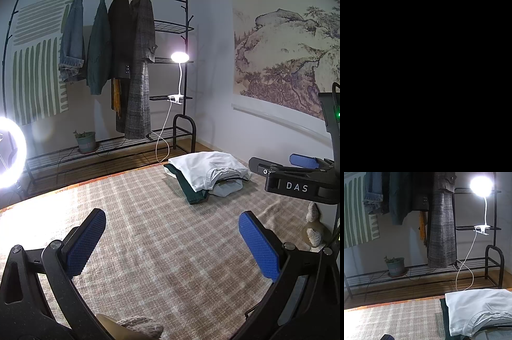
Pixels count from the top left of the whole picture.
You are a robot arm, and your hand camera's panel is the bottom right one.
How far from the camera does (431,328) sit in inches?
17.13

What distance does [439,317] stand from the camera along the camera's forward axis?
48.6 cm

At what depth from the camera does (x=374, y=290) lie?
4.823 ft

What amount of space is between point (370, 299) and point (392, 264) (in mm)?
456

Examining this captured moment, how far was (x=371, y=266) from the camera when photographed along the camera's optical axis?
1616 millimetres

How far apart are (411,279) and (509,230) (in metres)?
1.233

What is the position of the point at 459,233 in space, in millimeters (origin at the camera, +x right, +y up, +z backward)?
(333, 250, -1597)

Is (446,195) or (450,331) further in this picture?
(446,195)

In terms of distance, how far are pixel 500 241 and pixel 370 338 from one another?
1.611m

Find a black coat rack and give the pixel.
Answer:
(453, 212)

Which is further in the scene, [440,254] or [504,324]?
[440,254]

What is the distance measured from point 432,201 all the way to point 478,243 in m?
0.939

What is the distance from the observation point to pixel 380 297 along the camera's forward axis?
131.7 cm

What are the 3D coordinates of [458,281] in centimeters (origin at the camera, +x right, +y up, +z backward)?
(31.3, -25.0, -146.8)

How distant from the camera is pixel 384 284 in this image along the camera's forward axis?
1.543 meters

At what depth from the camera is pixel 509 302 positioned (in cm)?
43.1

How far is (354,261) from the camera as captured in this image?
1.578 meters

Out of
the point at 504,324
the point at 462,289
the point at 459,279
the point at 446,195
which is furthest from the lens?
the point at 459,279
